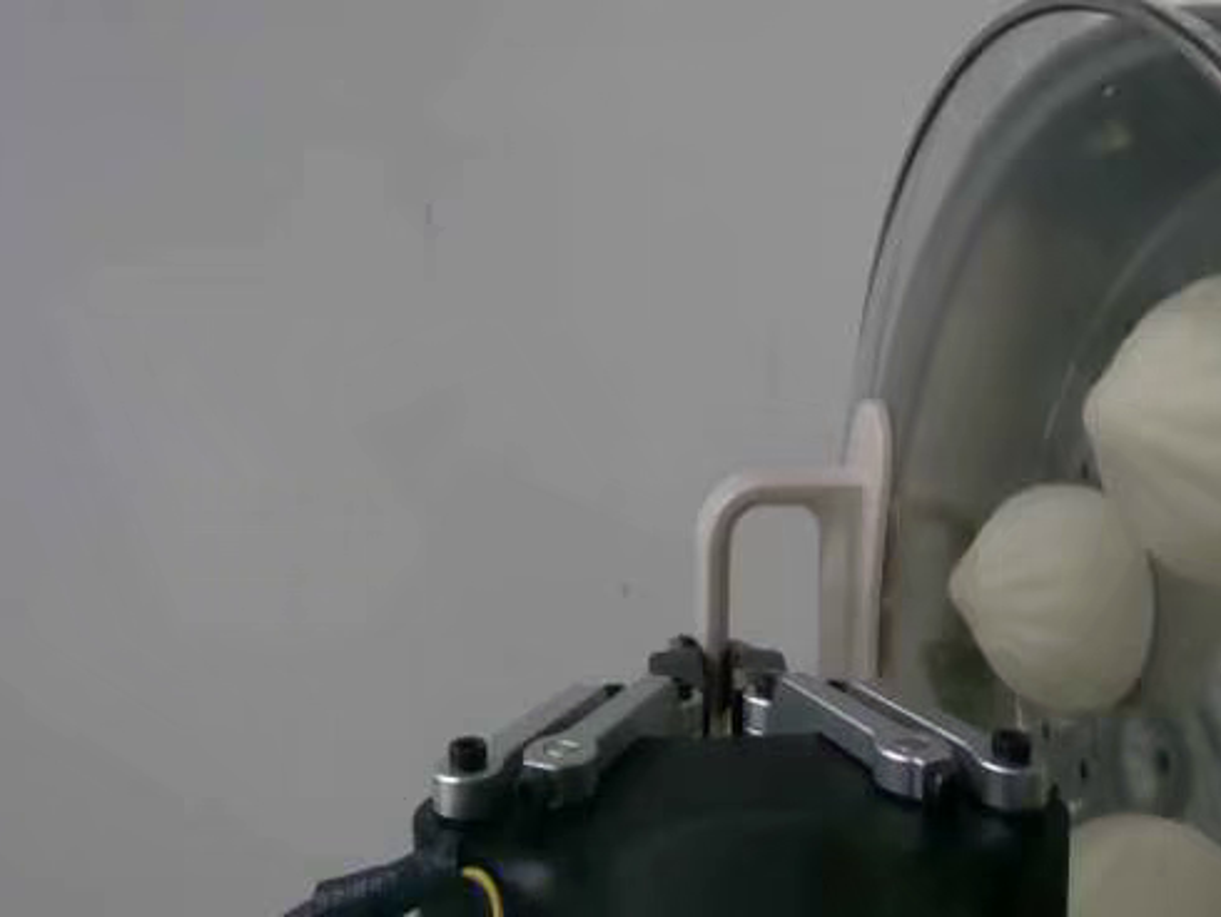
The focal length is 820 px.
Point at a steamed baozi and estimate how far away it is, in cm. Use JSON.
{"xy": [1052, 596], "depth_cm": 26.7}
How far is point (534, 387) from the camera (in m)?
0.512
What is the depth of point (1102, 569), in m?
0.261
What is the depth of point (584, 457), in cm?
51.6
